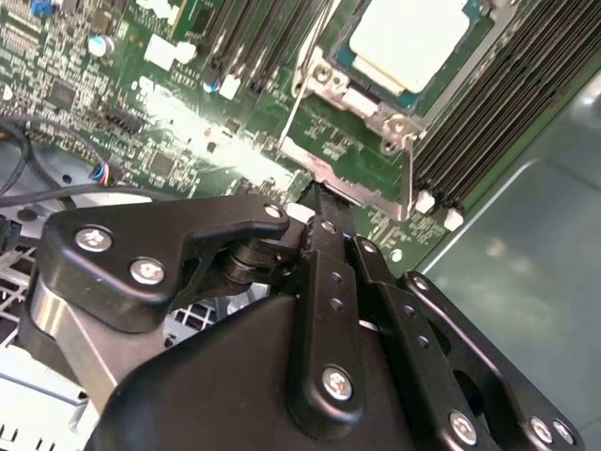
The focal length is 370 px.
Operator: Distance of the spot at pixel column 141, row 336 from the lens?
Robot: Depth: 6.8 cm.
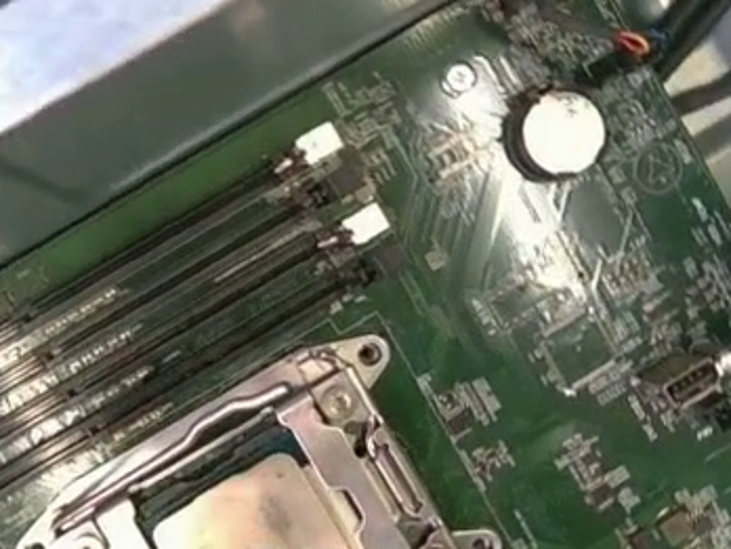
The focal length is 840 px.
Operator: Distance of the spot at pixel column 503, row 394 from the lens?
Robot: Depth: 21.2 cm.
